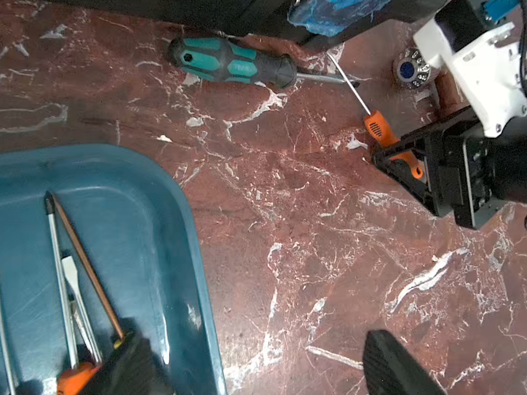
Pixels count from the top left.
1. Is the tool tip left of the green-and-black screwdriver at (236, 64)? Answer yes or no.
No
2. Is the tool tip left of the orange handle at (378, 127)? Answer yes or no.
Yes
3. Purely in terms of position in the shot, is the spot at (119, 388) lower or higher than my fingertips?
Lower
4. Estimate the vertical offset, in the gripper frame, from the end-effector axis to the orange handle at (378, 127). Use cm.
3.5 centimeters down
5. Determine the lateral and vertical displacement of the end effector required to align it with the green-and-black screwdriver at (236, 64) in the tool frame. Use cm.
1.5 centimeters left, then 3.4 centimeters up
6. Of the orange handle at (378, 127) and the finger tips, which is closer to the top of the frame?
The orange handle at (378, 127)
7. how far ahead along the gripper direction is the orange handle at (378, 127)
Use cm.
Approx. 23.8 centimeters
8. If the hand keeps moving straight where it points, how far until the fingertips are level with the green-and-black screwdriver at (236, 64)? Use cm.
Approx. 18.3 centimeters
